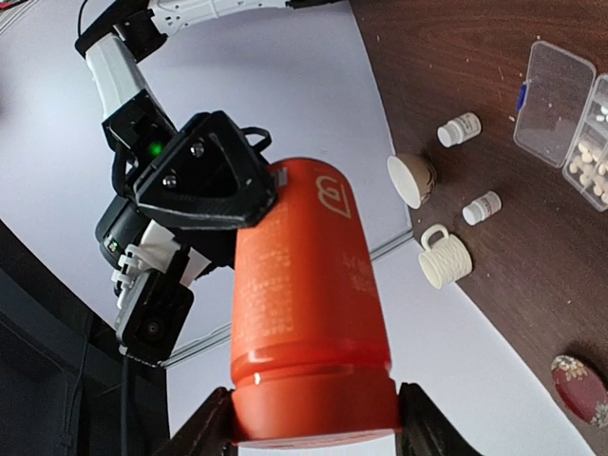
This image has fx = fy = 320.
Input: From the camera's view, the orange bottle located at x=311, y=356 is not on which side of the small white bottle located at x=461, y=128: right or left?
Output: right
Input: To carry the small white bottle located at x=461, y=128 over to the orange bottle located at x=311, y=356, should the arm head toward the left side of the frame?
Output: yes
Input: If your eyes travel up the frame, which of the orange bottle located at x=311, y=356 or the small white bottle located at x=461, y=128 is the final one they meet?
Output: the small white bottle
